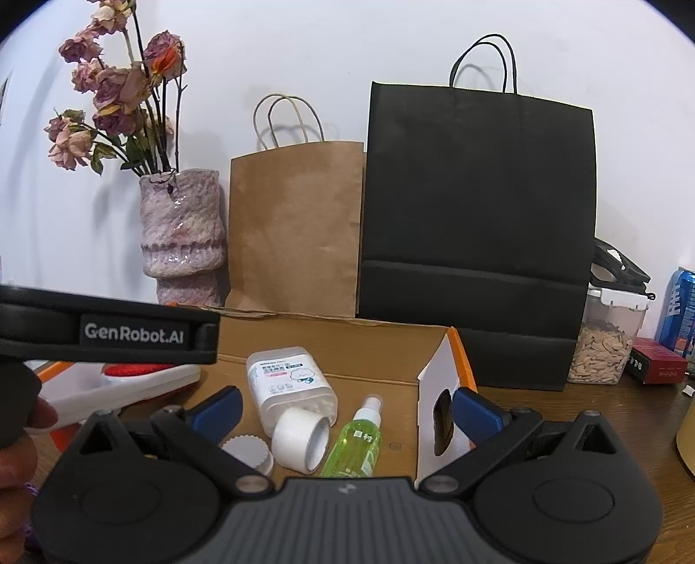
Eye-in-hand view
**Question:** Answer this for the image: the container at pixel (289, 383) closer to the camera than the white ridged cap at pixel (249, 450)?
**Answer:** No.

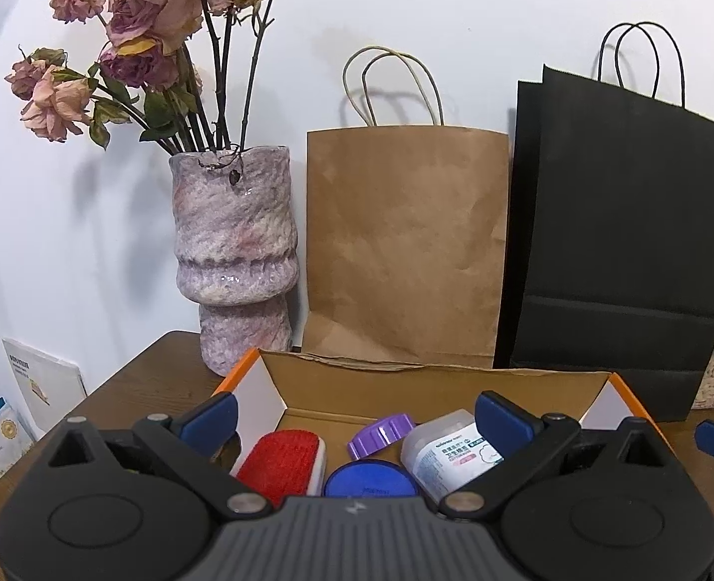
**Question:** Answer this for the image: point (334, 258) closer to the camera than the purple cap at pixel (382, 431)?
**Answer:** No.

